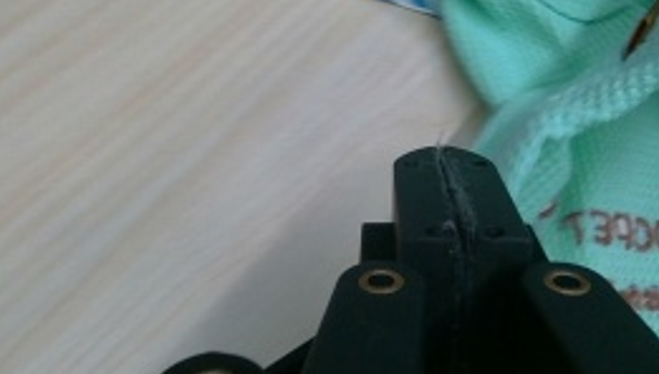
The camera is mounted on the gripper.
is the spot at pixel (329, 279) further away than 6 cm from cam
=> yes
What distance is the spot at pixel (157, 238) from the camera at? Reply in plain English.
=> The distance from the camera to the spot at pixel (157, 238) is 15.0 cm.
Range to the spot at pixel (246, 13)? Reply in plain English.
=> The spot at pixel (246, 13) sits 17.6 cm from the camera.
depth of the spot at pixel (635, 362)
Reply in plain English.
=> The z-distance from the camera to the spot at pixel (635, 362) is 5.4 cm.
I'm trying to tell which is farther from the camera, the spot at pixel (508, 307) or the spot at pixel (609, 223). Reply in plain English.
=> Between the spot at pixel (508, 307) and the spot at pixel (609, 223), the more distant from the lens is the spot at pixel (609, 223).
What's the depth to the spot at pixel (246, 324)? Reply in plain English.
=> The depth of the spot at pixel (246, 324) is 14.1 cm.
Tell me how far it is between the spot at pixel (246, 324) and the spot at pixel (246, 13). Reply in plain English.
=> The estimated distance from the spot at pixel (246, 13) to the spot at pixel (246, 324) is 9.6 cm.
